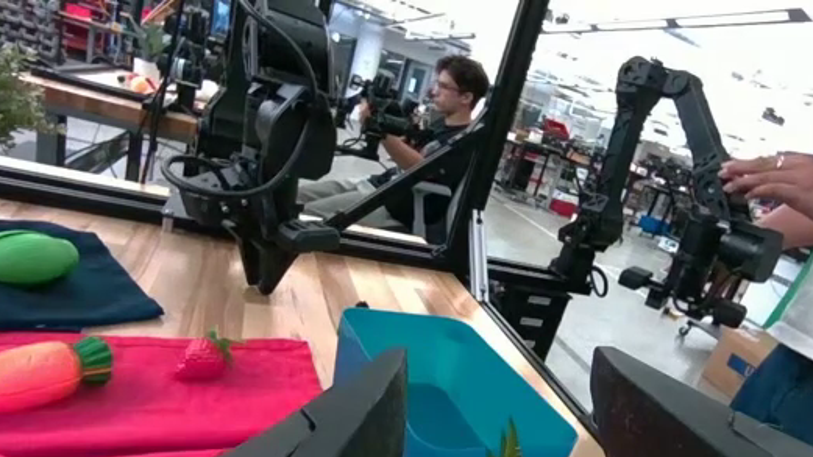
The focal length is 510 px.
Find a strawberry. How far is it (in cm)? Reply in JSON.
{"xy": [205, 364], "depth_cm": 38.8}
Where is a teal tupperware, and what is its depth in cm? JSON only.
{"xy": [468, 392], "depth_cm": 46.1}
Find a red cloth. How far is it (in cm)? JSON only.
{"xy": [150, 421], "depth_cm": 32.7}
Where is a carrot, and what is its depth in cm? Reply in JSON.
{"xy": [25, 376], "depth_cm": 30.2}
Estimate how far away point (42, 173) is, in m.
0.662
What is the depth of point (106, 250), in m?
0.520
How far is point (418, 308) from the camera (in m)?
0.665
